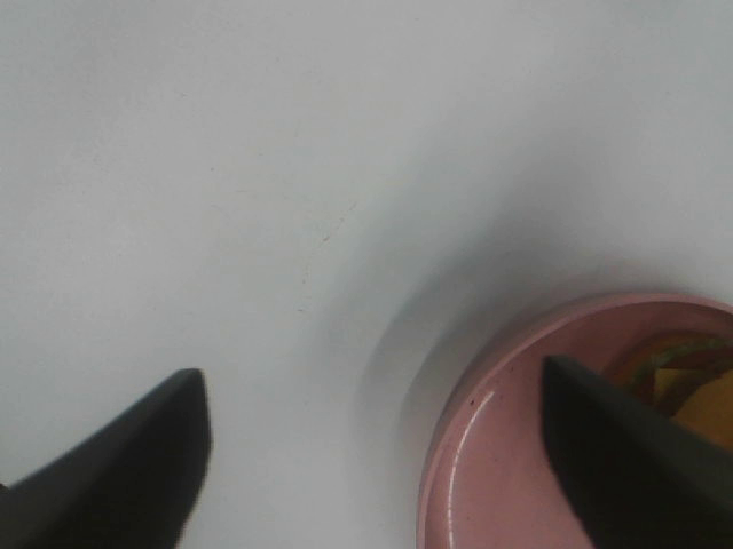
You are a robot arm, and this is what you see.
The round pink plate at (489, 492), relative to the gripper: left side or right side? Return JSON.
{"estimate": "right"}
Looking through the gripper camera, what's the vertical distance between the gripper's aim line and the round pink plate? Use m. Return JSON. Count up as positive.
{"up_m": -0.130}
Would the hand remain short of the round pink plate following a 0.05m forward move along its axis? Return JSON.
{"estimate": true}
